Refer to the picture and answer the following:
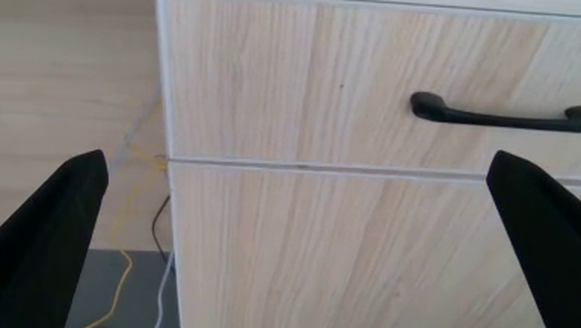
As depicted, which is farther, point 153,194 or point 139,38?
point 153,194

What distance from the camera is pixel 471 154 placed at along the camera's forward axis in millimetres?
383

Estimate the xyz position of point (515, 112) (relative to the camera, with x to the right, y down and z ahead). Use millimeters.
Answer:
(154, -35, 351)

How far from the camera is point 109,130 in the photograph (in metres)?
0.91

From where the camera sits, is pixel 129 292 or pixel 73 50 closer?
pixel 73 50

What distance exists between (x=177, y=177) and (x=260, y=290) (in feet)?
0.56

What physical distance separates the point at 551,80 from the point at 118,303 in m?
0.99

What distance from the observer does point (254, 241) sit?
44.3cm

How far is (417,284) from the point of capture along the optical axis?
19.60 inches

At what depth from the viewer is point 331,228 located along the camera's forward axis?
17.16 inches

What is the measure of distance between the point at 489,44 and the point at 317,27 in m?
0.11

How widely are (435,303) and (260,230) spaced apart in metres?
0.22

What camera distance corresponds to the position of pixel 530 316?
54.8 centimetres

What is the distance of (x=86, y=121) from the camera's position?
89.5 cm

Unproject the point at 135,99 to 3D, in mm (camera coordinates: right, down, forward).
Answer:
(-274, -112, 862)

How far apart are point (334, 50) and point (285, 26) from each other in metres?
0.03

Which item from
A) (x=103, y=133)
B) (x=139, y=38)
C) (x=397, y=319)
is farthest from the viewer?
(x=103, y=133)

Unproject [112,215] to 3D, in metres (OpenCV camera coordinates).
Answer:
(-0.399, 0.117, 1.082)

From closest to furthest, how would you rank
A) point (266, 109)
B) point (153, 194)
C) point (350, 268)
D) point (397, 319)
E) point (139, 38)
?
point (266, 109) < point (350, 268) < point (397, 319) < point (139, 38) < point (153, 194)

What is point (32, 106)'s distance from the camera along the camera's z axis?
0.87m

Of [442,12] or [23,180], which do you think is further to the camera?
[23,180]

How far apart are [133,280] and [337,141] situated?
886 millimetres

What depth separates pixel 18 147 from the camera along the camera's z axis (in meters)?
0.93
